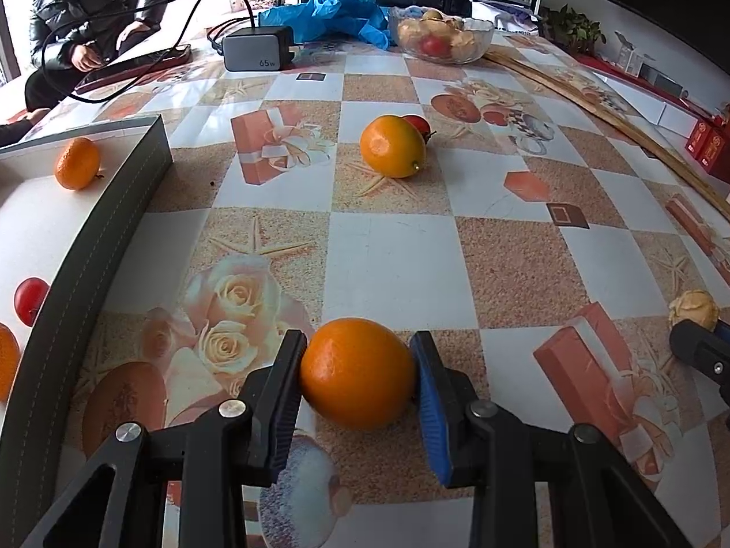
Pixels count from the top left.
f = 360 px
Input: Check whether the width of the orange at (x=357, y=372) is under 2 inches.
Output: Yes.
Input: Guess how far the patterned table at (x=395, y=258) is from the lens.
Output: About 6.2 inches.
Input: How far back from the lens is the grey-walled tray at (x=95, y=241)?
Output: About 5.0 inches.
